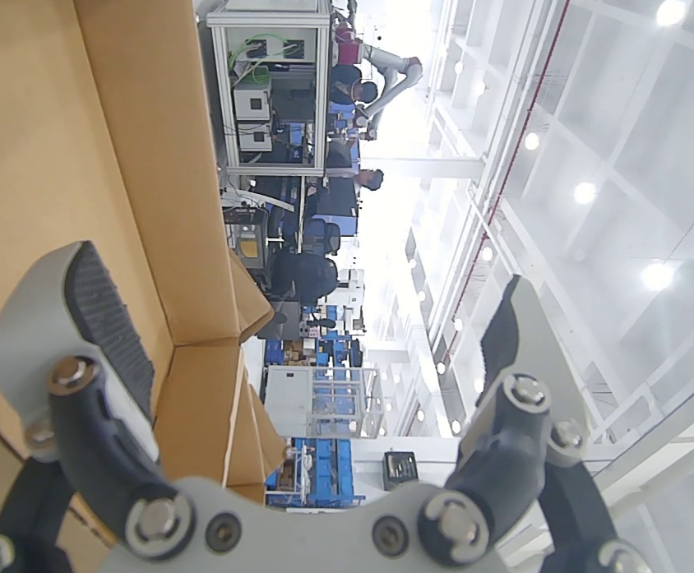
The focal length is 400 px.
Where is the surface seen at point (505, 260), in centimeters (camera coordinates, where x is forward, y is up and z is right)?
(399.0, 26.1, 154.1)

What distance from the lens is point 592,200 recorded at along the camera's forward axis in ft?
9.923

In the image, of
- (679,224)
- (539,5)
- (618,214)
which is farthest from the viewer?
(539,5)

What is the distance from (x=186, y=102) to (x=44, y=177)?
10.2 cm

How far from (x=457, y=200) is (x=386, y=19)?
2474mm

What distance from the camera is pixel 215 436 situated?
310mm

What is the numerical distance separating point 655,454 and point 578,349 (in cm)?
103.1

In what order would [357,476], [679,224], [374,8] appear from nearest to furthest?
1. [679,224]
2. [374,8]
3. [357,476]

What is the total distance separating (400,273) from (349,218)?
1924 millimetres

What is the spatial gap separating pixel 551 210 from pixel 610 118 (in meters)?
0.896

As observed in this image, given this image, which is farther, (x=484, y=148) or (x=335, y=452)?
(x=335, y=452)

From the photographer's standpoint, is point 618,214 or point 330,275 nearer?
point 618,214

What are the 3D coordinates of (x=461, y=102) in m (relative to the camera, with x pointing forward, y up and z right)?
(4.758, 2.234, 1.398)

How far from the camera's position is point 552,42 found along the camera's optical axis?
3.236 meters

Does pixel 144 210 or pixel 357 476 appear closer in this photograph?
pixel 144 210

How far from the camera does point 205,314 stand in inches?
13.97

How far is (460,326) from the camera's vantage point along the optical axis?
4980mm

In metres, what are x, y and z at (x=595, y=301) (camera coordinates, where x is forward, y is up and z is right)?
(3.110, -0.108, 1.863)

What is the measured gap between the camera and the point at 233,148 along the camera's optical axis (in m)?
3.001

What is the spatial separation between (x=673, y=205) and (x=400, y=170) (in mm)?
2404

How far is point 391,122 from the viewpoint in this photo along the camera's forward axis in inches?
194.36

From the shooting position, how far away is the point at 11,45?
14.2cm

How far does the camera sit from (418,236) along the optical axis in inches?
201.80
